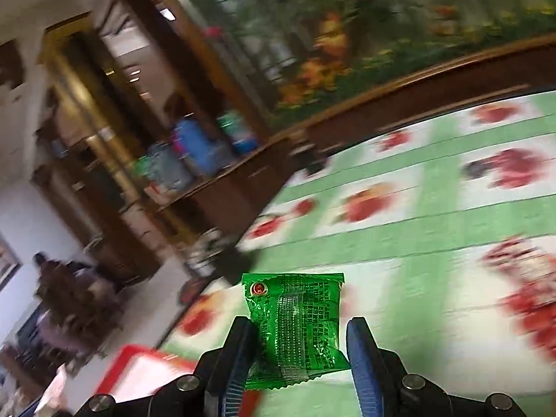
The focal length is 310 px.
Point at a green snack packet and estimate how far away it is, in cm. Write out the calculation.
Pixel: (298, 327)
Edges: (294, 273), (296, 384)
Apparent size = √((296 - 294)² + (384 - 273)²) = 111 px
Actual size ≈ 4.8 cm
Depth = focal length · actual size / apparent size = 310 · 4.8 / 111 = 13.4 cm
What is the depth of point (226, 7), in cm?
108.1
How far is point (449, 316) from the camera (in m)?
0.20
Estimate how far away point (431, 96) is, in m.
0.97
